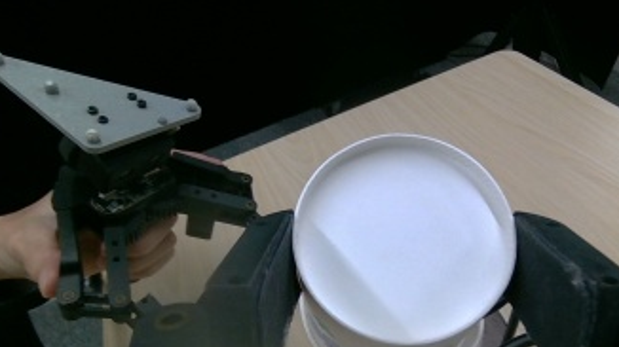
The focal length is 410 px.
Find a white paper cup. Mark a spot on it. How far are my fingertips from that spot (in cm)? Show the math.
Where the fingertips would meet: pixel (398, 239), depth ~ 11.2 cm
White paper cup: pixel (403, 220), depth ~ 9.3 cm
Forward = object depth - fingertip depth = 9.3 - 11.2 = -1.9 cm
Right of the fingertips ~ 0.0 cm
Down from the fingertips ~ -0.5 cm
Straight-line distance = sqrt(forward**2 + right**2 + down**2) = sqrt((-1.9)**2 + 0.0**2 + (-0.5)**2) = 2.0 cm
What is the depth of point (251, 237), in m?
0.088
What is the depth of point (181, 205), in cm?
25.8
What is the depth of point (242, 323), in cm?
6.9
